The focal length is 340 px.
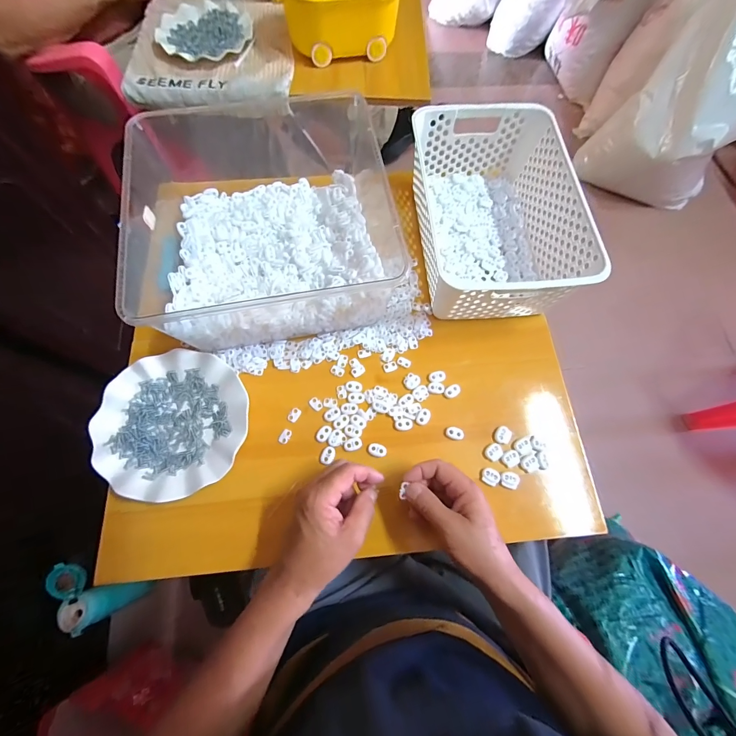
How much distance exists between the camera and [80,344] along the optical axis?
70.8cm

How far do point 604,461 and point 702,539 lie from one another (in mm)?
334

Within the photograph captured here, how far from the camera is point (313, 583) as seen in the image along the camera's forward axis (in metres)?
0.313

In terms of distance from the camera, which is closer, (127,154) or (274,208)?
(127,154)

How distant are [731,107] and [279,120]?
3.885ft

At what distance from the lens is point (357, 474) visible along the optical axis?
0.352 metres

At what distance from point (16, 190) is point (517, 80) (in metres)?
1.775

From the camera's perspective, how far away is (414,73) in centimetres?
68.3

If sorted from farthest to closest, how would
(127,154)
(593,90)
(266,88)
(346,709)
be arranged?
(593,90)
(266,88)
(127,154)
(346,709)

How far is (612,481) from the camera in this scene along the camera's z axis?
4.258 feet

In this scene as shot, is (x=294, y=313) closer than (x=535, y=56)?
Yes

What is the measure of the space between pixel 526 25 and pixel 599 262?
1648mm

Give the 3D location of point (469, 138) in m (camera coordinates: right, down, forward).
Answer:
(0.158, -0.358, 0.530)

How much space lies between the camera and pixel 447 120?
504 mm

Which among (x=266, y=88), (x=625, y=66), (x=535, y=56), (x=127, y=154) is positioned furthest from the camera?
(x=535, y=56)

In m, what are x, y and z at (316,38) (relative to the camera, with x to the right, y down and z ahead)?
(-0.100, -0.636, 0.656)

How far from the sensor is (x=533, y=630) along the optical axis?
12.34 inches

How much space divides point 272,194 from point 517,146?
0.394m

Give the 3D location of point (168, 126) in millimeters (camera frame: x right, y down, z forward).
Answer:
(-437, -529, 745)

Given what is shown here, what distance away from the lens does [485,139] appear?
53.0 centimetres

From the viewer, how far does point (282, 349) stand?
47.5 centimetres

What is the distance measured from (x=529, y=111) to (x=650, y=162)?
0.910m

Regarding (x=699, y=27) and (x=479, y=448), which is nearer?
(x=479, y=448)
